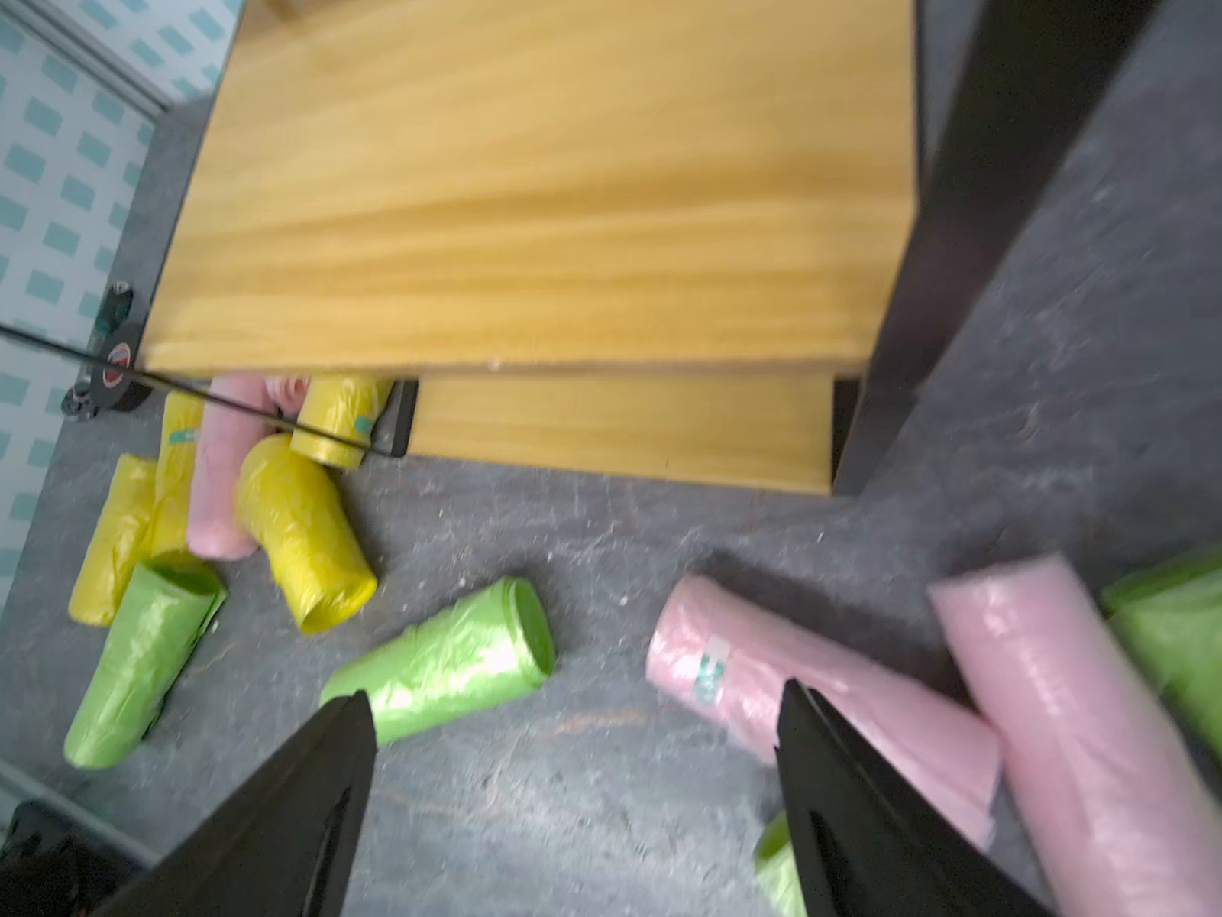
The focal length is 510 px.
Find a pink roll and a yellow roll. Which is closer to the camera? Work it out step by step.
Pink roll: pixel (1141, 851), depth ~ 16.3 cm
Yellow roll: pixel (291, 513), depth ~ 35.6 cm
Comparison: 16.3 < 35.6
Closer to the camera: pink roll
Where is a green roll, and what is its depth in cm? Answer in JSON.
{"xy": [469, 660], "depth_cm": 27.9}
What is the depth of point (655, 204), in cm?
14.1
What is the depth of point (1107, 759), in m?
0.171
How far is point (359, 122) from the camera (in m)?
0.201
